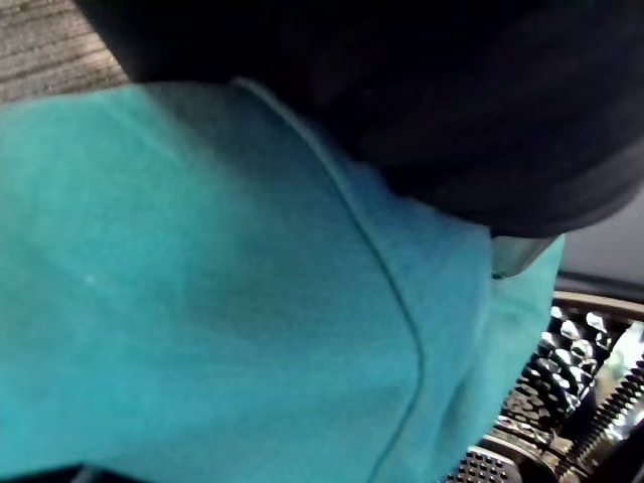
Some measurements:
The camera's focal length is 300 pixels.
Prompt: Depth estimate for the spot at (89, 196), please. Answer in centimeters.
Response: 6.0 centimeters

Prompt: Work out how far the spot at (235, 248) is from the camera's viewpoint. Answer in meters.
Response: 0.062 meters

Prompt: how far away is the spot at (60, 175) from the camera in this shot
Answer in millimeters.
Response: 60 millimeters

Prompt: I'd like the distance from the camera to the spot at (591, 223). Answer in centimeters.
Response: 7.7 centimeters

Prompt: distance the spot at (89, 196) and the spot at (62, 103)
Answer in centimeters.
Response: 2.2 centimeters

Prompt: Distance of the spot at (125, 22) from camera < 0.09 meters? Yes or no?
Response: yes

